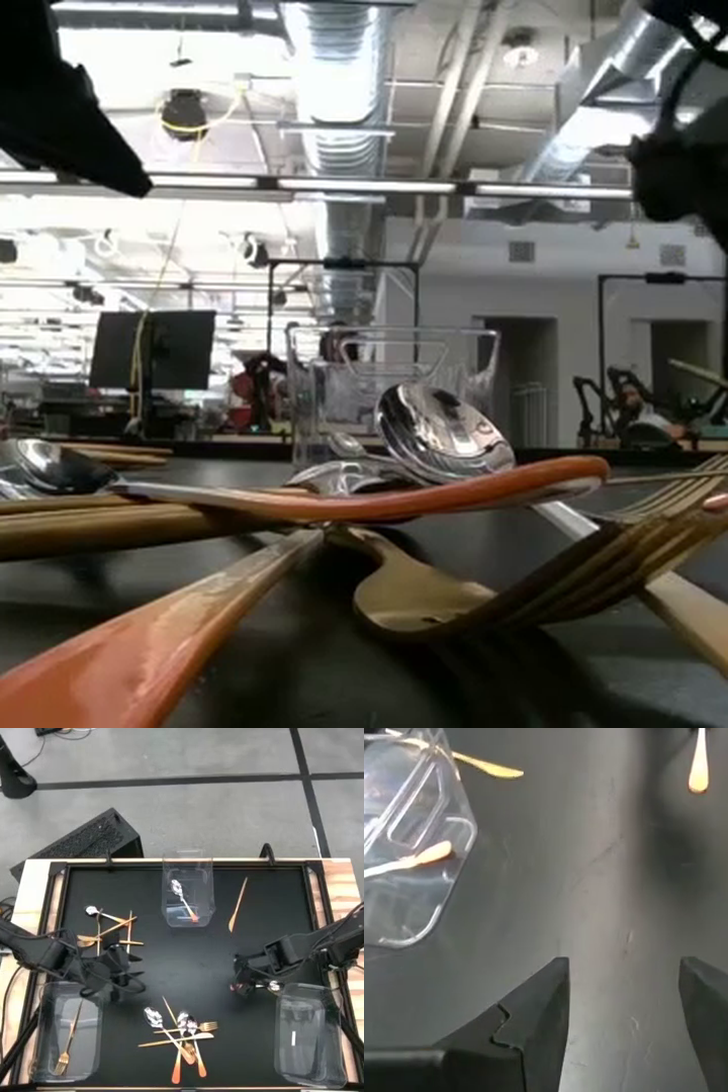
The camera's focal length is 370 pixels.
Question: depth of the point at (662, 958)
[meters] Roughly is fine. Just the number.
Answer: 0.26

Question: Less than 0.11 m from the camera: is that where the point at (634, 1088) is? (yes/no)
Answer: no

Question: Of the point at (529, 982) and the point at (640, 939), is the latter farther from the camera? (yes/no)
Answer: yes

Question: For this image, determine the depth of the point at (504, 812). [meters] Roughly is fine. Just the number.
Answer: 0.37

